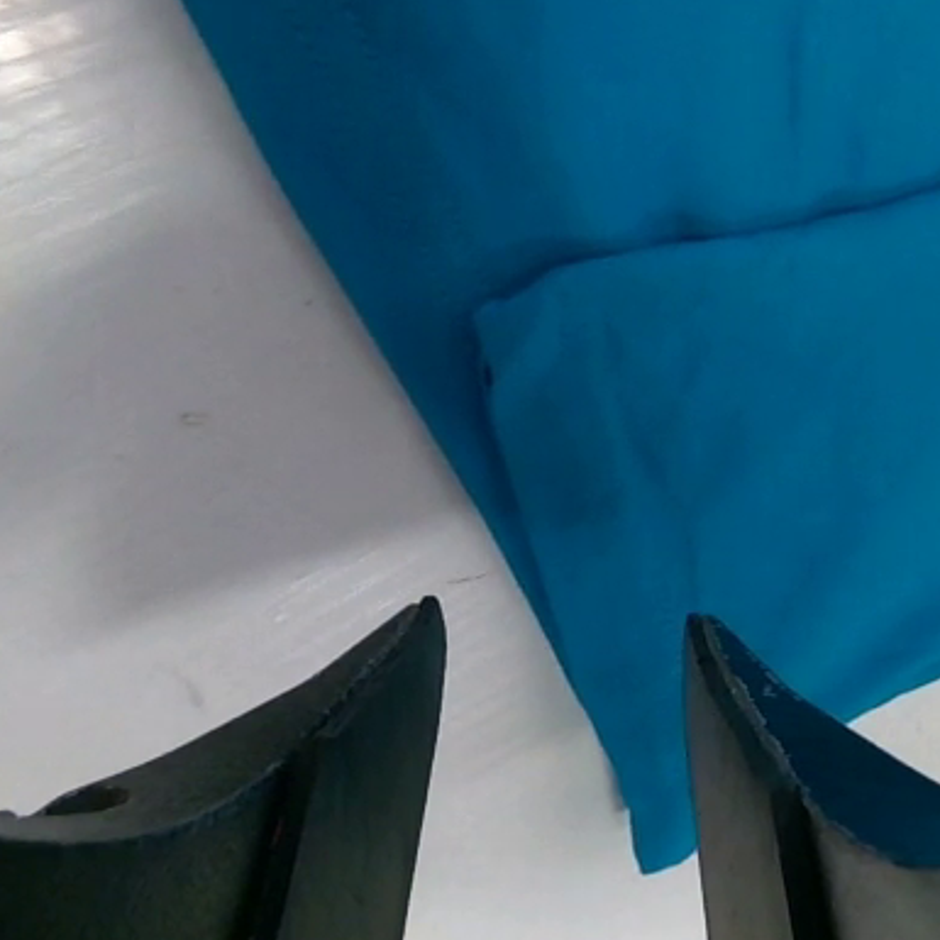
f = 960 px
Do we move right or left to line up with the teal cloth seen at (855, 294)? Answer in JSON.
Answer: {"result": "right"}
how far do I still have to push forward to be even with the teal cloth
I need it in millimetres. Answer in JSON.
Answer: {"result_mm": 68}
